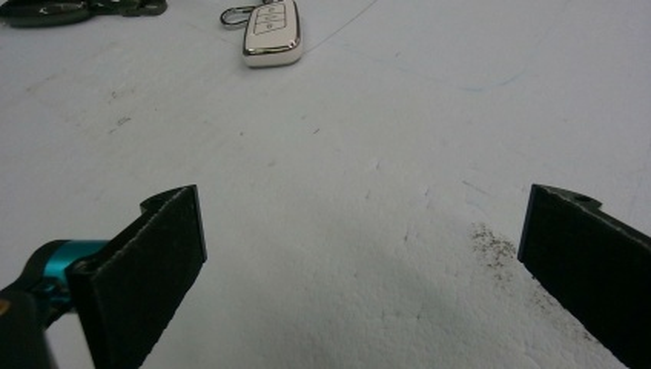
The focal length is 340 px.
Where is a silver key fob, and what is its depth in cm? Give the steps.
Pixel: (272, 36)
Edge pixels: (244, 37), (299, 30)
Apparent size = sqrt((299 - 244)^2 + (37 - 30)^2) = 55 px
Real size: about 3.8 cm
Depth = focal length * real size / apparent size = 340 * 3.8 / 55 = 23.5 cm
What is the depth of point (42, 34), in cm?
29.7
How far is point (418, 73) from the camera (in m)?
0.22
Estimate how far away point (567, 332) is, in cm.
12.1
